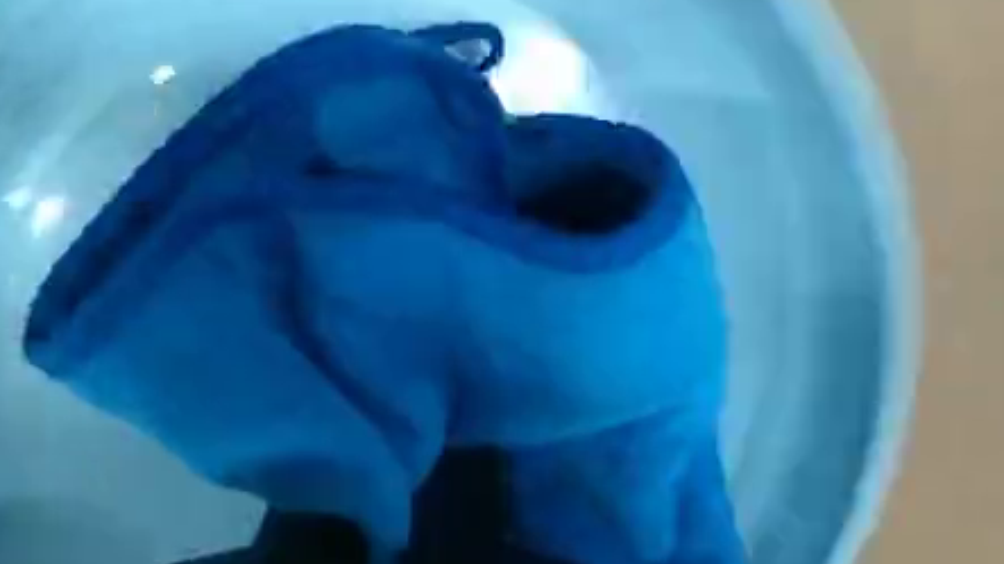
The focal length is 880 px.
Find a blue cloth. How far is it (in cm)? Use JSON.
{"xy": [361, 270], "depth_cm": 13.0}
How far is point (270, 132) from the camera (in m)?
0.14
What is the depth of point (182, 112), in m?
0.15
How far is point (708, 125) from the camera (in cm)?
15.7
